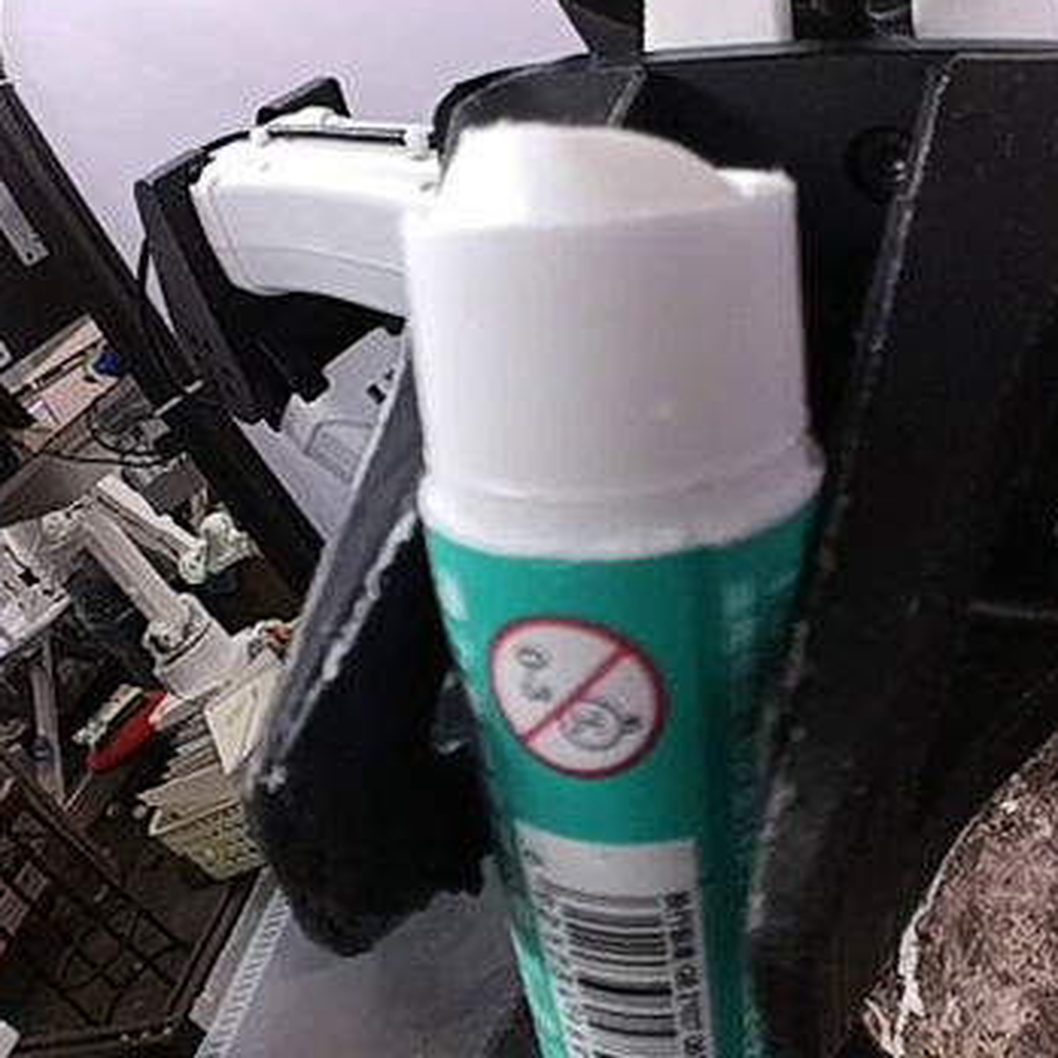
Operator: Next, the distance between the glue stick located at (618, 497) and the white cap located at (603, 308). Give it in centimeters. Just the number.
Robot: 0.9
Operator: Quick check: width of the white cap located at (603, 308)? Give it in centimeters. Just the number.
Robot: 2.0
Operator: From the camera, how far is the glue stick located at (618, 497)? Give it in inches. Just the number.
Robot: 2.0
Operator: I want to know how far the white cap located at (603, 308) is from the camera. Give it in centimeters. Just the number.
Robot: 4.8
